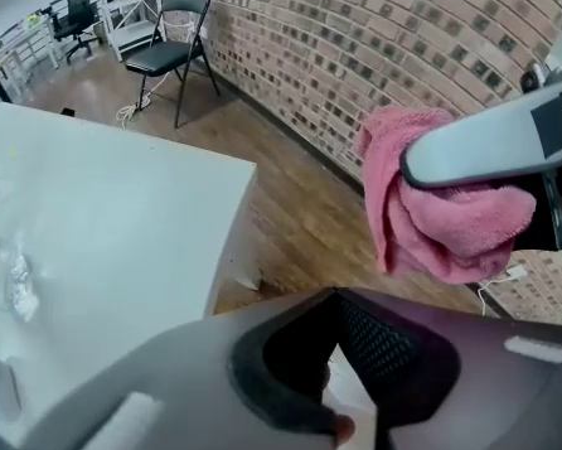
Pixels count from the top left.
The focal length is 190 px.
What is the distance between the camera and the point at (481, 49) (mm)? The depth is 202 millimeters.
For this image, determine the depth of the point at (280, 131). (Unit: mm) Approximately 1193 millimeters.
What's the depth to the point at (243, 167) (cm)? 17.6 centimeters from the camera.
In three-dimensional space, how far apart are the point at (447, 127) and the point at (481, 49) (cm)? roughly 68.9 centimeters
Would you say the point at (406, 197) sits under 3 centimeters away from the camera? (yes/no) No
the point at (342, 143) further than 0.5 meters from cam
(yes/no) Yes
